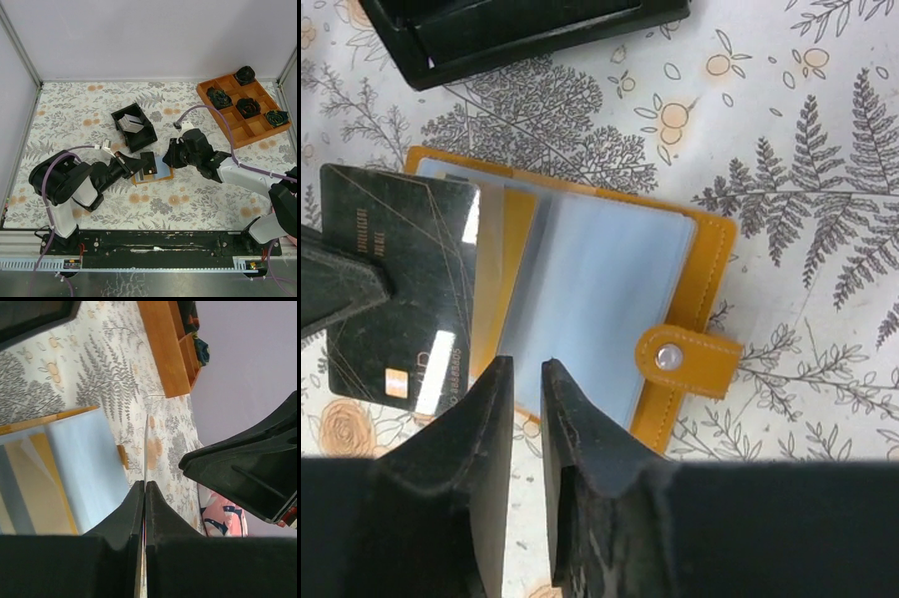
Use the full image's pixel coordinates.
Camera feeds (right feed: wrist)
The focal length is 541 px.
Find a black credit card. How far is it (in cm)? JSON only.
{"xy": [401, 293], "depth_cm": 17.9}
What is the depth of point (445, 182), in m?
0.164
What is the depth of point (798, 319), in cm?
19.6
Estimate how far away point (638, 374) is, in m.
0.209
